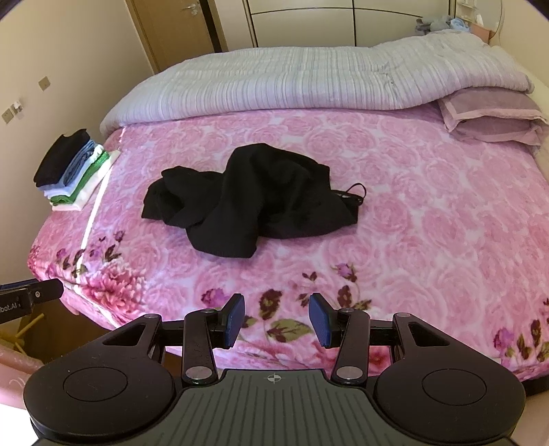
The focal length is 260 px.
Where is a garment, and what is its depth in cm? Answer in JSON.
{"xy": [254, 202], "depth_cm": 49.4}
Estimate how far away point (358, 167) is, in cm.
66.0
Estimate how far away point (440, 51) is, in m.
0.640
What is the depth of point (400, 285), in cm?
44.7
